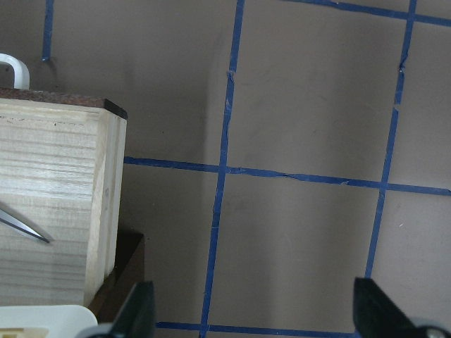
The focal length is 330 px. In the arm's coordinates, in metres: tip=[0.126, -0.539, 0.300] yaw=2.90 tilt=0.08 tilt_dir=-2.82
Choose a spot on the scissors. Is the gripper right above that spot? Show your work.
Scissors: pixel (7, 218)
Where the gripper would land: (220, 195)
Gap right in the image ≈ -0.221 m
Gap up in the image ≈ 0.002 m
Image right, in the arm's axes = (cos(yaw), sin(yaw)) = (cos(2.90), sin(2.90)) = (-0.971, 0.239)
Image up, in the arm's axes = (-sin(yaw), cos(yaw)) = (-0.239, -0.971)
Move = gap right × image right + gap up × image up = -0.221 × (-0.971, 0.239) + 0.002 × (-0.239, -0.971) = (0.214, -0.055) m
Goal = tip + move = (0.126, -0.539) + (0.214, -0.055) = (0.340, -0.594) m
Length of the move = √(0.214² + (-0.055)²) = 0.221 m
Lined up (within 0.02 m)? 0.221 ≥ 0.02, so no
